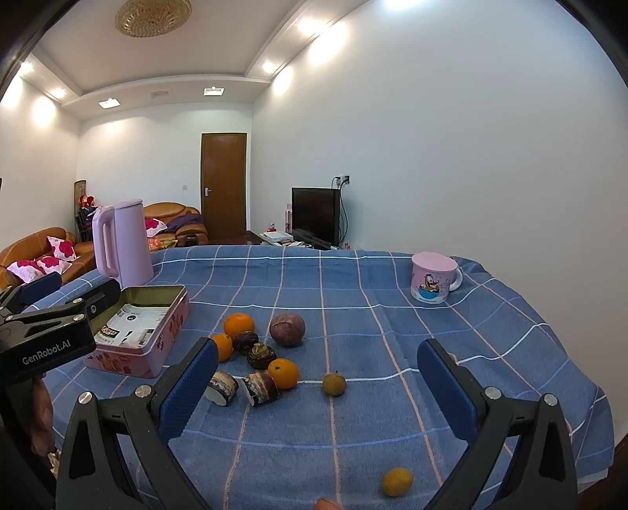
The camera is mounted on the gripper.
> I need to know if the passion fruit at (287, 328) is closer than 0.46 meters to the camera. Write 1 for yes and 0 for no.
1
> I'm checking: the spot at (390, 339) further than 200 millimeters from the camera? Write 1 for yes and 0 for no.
1
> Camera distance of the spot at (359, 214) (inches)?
67.9
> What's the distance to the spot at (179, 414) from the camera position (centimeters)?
6.4
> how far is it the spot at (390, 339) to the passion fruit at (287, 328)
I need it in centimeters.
15.1
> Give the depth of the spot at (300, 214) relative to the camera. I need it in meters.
2.231
